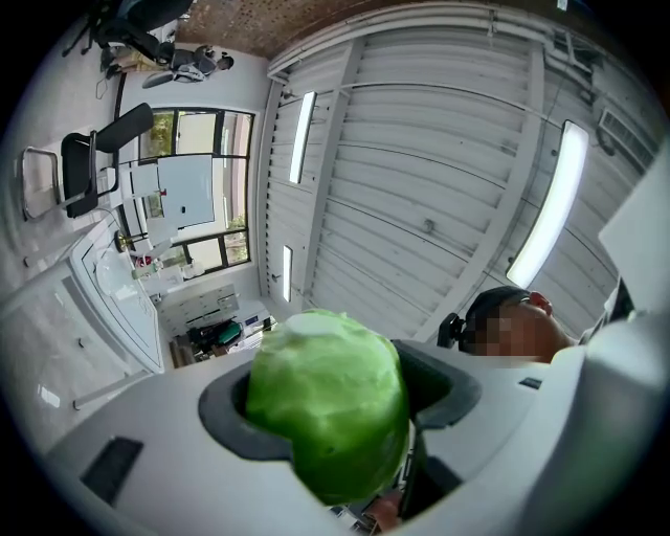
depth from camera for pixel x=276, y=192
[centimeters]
288.7 centimeters
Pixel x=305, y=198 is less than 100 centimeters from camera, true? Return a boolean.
false
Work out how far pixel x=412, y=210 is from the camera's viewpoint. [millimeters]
1427 millimeters
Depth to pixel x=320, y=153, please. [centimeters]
168.2 centimeters
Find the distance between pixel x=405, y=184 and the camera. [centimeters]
138.8 centimeters
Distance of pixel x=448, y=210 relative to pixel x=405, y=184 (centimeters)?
48.4 centimeters
